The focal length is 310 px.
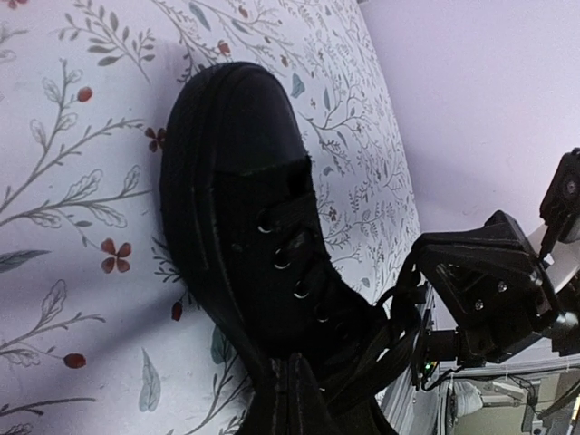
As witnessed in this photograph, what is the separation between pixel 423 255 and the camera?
16.7 centimetres

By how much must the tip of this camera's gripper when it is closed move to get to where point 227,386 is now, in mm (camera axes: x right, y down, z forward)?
(-30, 34, 42)

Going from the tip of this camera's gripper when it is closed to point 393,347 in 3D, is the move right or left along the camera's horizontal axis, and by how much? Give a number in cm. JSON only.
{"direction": "right", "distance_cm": 5.2}

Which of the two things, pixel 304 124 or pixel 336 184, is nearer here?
pixel 304 124

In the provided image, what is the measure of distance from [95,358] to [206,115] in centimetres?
9.6

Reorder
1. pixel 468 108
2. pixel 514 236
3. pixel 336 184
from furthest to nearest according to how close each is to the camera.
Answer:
pixel 468 108 → pixel 336 184 → pixel 514 236

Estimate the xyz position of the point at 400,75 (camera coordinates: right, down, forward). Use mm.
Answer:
(261, -319, 636)

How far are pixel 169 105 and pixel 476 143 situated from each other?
659 millimetres

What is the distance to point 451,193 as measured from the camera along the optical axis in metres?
0.635

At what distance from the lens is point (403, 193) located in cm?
54.6

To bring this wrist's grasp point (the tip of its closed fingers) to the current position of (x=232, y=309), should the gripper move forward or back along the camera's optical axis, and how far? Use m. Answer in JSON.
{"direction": "forward", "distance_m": 0.020}

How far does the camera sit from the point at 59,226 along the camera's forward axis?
0.281 feet

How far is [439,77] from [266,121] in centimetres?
64.6

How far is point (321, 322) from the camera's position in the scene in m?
0.129

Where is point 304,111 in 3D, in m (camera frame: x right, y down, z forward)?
(0.015, -0.087, 0.252)

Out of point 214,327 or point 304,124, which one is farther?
point 304,124

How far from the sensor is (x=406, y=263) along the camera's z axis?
0.176 metres

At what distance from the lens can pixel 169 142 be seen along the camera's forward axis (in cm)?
10.7

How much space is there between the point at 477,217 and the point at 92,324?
727mm

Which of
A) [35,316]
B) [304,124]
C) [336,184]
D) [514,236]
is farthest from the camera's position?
[336,184]

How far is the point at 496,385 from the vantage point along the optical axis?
97.1cm

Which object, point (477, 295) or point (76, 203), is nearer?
point (76, 203)

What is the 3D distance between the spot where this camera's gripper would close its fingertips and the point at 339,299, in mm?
48

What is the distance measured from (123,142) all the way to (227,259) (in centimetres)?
6.5

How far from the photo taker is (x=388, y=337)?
138mm

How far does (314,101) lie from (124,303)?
23.6 centimetres

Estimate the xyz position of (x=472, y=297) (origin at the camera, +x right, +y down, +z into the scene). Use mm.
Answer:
(123, 56, 175)
